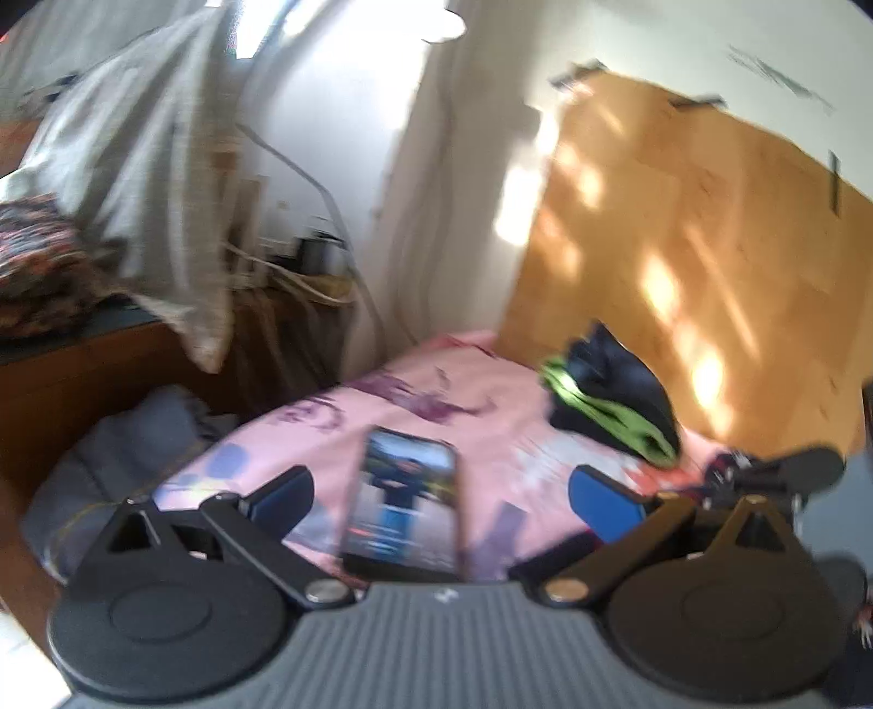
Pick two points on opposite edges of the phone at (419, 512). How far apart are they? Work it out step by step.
Physical span ≈ 7.5 cm
Endpoints: (350, 495), (461, 523)
Span in the image = √((461 − 350)² + (523 − 495)²) = 114 px
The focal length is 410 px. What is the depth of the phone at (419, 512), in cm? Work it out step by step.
Depth = focal length × physical span ÷ span in the image = 410 × 7.5 ÷ 114 = 27.0 cm
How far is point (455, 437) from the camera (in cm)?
37.0
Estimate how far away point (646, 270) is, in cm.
60.4
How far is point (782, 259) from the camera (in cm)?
49.9
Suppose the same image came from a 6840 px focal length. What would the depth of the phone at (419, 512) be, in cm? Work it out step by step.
Depth = focal length × physical span ÷ span in the image = 6840 × 7.5 ÷ 114 = 450.0 cm
